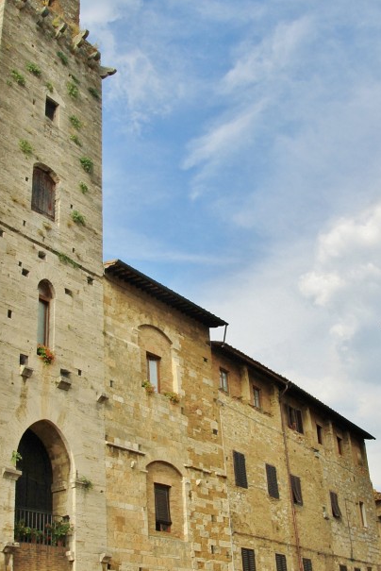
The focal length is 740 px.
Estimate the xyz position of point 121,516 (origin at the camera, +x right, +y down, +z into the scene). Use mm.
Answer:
(-1795, 5966, 18680)

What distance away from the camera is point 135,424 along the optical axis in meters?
20.5

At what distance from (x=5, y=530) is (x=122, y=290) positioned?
8666 millimetres

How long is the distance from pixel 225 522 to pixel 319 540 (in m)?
7.02

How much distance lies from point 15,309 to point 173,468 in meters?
6.82

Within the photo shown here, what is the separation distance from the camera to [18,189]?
65.9 ft

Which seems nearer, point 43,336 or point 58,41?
point 43,336

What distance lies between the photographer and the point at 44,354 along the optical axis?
18.3 metres

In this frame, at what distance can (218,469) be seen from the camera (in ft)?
75.7

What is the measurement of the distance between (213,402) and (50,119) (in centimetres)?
1024

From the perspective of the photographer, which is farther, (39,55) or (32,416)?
(39,55)

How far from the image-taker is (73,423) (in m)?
18.4

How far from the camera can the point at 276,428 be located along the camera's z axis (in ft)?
90.3

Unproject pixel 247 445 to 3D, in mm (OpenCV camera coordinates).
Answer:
(1975, 5524, 25167)

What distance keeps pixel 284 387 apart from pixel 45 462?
42.1 ft

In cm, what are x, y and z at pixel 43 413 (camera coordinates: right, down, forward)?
(-353, 309, 1766)

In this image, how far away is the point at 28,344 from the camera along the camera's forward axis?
59.4 feet

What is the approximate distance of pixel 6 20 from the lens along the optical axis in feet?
72.8

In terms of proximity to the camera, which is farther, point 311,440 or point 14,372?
point 311,440

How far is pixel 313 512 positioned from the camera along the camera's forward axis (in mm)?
28008

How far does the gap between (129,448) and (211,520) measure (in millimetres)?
4067

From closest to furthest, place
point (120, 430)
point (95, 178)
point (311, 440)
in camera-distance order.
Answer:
point (120, 430), point (95, 178), point (311, 440)

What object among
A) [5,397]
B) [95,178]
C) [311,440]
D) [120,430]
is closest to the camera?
[5,397]
